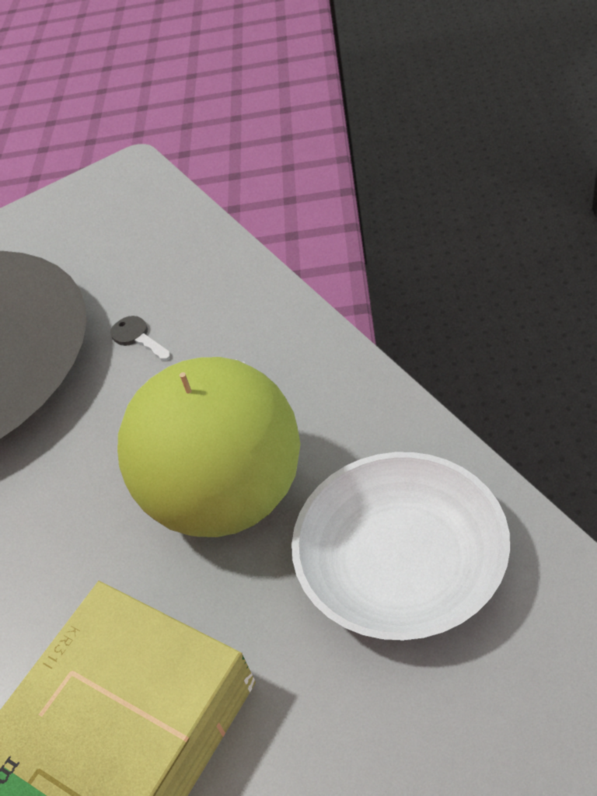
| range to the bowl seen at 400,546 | 0.373 metres |
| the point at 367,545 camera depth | 0.376 metres |
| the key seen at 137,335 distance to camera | 0.489 metres |
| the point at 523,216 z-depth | 1.955 metres |
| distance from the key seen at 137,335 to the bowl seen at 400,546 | 0.204 metres |
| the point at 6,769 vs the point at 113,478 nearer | the point at 6,769 |
